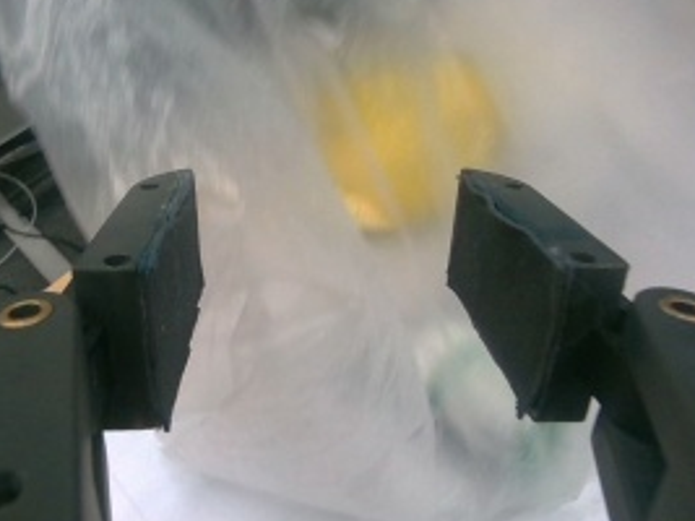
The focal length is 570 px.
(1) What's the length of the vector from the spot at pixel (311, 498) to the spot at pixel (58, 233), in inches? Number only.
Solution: 57.6
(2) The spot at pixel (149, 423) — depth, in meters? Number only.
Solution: 0.084
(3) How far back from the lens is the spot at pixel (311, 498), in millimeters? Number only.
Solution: 232
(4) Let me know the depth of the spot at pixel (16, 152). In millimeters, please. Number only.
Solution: 1724
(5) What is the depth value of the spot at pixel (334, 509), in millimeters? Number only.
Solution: 229
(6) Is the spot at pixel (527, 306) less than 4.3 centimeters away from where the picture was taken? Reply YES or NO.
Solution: NO.
